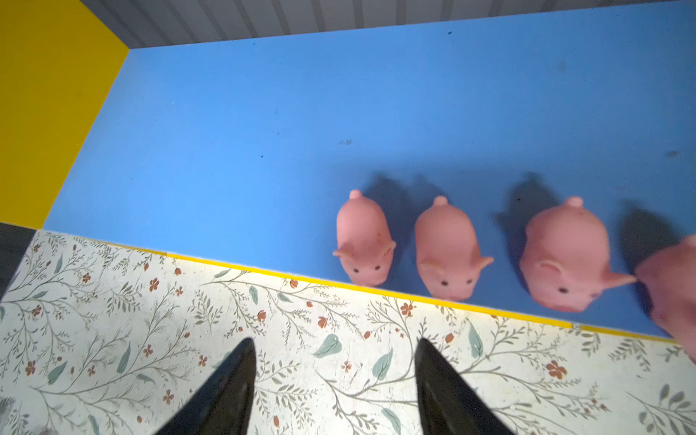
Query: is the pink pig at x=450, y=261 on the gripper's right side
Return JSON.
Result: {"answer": true}
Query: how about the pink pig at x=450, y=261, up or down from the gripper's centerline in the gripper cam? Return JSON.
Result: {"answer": "up"}
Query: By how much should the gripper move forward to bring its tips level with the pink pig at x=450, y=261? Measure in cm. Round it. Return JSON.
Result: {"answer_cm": 3}
